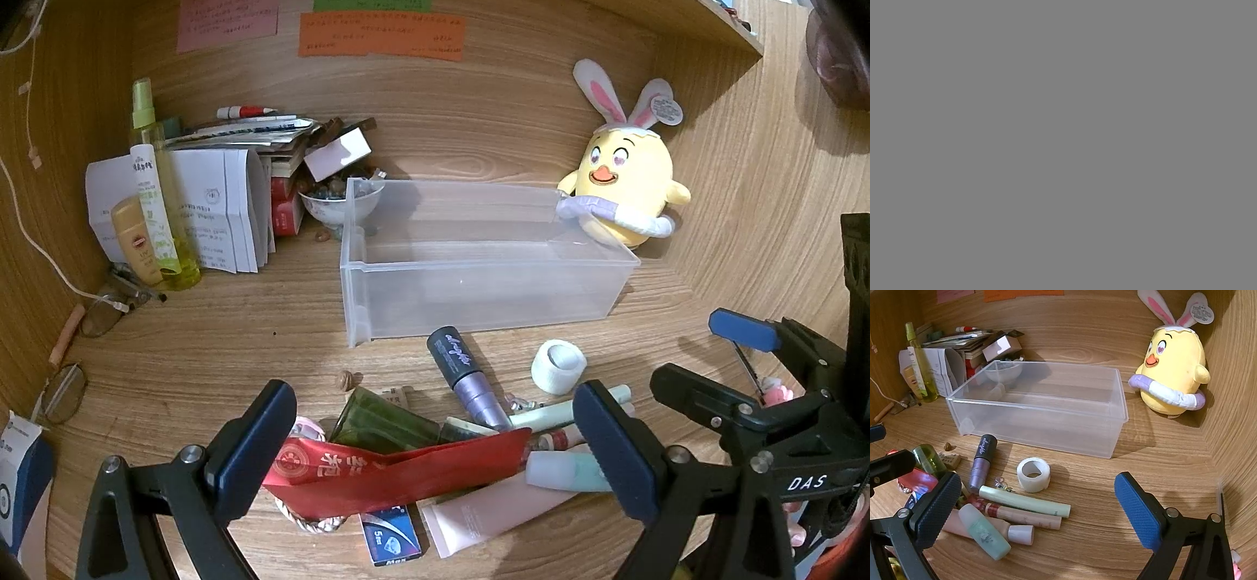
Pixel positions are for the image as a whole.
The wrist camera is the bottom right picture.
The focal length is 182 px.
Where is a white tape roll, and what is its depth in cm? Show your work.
Pixel: (1033, 470)
Endpoints: (1017, 475), (1050, 475)
Apparent size = 1050 - 1017 = 33 px
Real size ≈ 3.8 cm
Depth = focal length * real size / apparent size = 182 * 3.8 / 33 = 21.0 cm
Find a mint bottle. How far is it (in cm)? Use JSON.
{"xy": [985, 535], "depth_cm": 14.2}
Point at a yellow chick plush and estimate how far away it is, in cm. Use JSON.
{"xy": [1173, 369], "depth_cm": 22.7}
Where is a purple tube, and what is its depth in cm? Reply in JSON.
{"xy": [982, 463], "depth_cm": 22.5}
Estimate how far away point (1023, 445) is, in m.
0.277
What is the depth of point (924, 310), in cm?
44.1
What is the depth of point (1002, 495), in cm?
19.4
